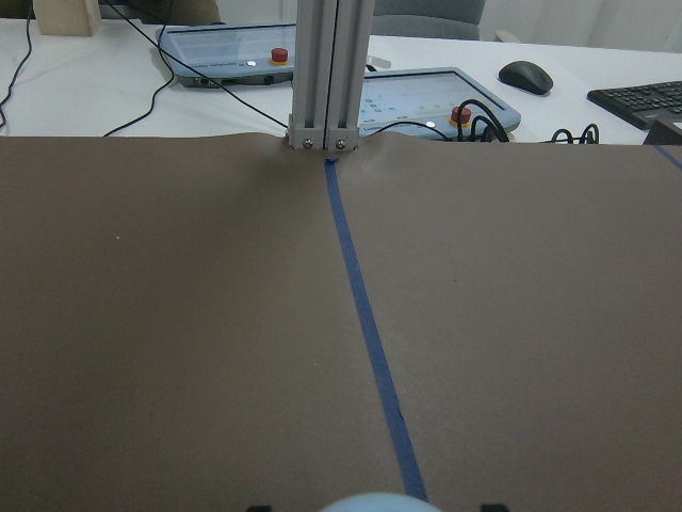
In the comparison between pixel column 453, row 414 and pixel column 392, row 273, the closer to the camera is pixel column 453, row 414.
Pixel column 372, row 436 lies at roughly 10.5 in from the camera.
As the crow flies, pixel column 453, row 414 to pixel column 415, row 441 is 1.2 in.
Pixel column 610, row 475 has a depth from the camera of 10.4 in.
